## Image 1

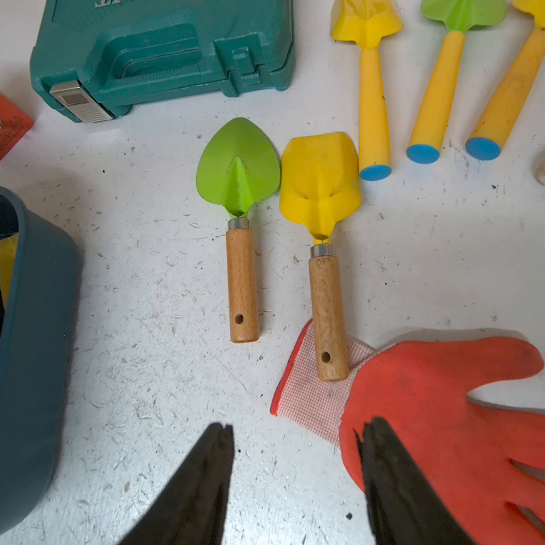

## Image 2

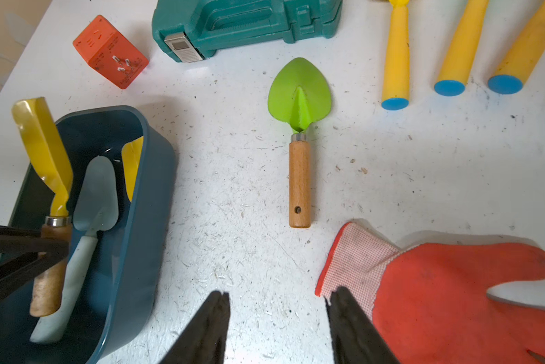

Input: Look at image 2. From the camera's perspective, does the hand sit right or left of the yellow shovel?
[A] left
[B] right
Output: B
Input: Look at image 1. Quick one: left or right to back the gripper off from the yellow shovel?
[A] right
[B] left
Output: B
